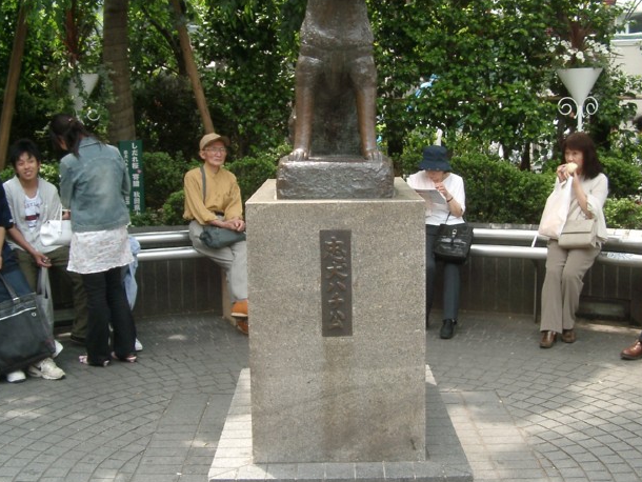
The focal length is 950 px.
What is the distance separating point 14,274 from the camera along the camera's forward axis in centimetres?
688

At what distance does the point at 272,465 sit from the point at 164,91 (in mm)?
9370

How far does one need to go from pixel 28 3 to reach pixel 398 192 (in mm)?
5327

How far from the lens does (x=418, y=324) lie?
4.33 metres

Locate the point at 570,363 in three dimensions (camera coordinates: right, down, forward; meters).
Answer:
(1.82, 0.89, 6.92)

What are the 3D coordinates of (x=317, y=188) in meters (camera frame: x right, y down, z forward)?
(-0.02, -0.24, 4.49)

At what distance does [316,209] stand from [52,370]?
328cm

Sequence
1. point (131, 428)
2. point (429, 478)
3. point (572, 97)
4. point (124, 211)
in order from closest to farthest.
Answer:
point (429, 478), point (131, 428), point (124, 211), point (572, 97)

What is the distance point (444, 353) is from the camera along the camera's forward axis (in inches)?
286

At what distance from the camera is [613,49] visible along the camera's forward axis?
12460mm

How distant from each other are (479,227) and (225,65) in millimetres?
5547

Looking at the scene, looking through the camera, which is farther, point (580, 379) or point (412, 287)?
point (580, 379)

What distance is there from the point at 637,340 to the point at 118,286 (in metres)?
3.97

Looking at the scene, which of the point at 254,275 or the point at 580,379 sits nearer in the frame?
the point at 254,275

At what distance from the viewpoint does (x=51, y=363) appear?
6809mm

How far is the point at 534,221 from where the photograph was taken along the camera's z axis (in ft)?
29.9

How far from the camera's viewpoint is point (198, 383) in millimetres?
6661

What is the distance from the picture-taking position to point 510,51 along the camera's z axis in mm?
11538

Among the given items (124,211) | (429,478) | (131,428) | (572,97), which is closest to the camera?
(429,478)

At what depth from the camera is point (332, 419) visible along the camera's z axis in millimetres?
4383

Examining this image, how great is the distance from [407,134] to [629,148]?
2655 millimetres

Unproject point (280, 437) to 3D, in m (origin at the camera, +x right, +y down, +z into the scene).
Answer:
(-0.19, 0.91, 4.40)
